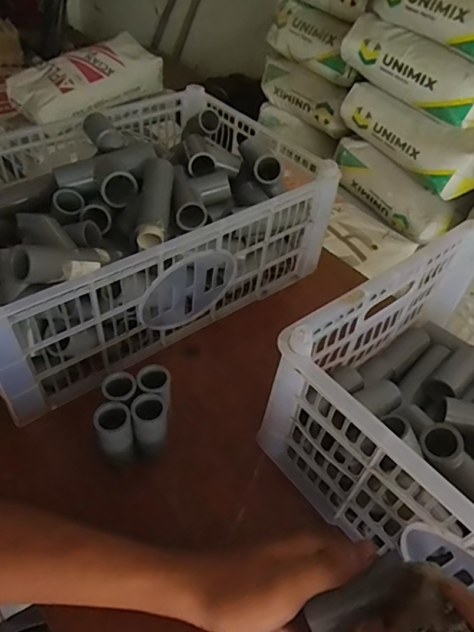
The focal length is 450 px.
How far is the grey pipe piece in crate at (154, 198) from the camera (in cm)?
47.9
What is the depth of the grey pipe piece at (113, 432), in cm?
37.9
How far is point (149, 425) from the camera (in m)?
0.38
